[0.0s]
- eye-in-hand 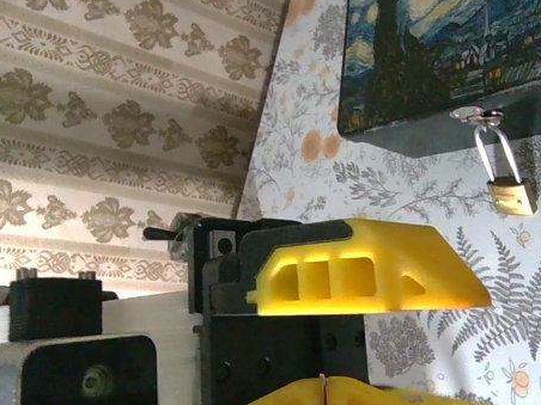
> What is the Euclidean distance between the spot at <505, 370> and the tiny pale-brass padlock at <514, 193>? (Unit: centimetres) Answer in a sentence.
The real-world distance between the spot at <505, 370> and the tiny pale-brass padlock at <514, 193> is approximately 12.6 cm.
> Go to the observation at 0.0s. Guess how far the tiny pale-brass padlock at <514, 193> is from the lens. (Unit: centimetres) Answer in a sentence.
The distance from the camera to the tiny pale-brass padlock at <514, 193> is 30.8 cm.
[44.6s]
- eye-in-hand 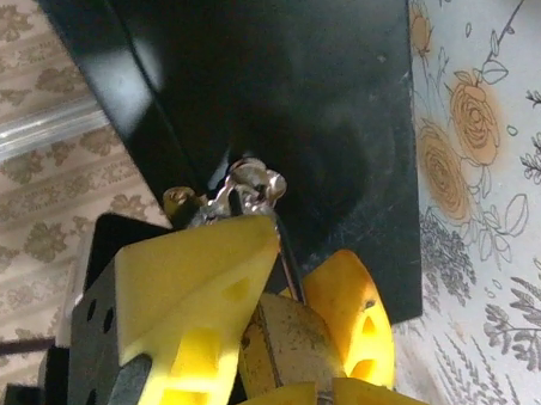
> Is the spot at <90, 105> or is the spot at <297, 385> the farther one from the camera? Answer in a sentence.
From the camera's viewpoint, the farther of the spot at <90, 105> and the spot at <297, 385> is the spot at <90, 105>.
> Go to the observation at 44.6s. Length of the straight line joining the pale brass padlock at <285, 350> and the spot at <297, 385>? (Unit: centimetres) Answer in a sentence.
The straight-line distance between the pale brass padlock at <285, 350> and the spot at <297, 385> is 1.4 cm.
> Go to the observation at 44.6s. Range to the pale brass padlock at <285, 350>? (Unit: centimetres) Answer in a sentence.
From the lens, the pale brass padlock at <285, 350> is about 9.7 cm away.
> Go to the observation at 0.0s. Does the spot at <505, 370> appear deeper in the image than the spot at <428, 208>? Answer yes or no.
no
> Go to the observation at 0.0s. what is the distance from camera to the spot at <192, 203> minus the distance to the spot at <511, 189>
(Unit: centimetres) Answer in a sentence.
The depth gap between the spot at <511, 189> and the farther spot at <192, 203> is 44.9 cm.
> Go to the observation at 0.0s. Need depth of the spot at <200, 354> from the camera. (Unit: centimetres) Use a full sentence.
The distance from the camera to the spot at <200, 354> comes out to 14.9 cm.
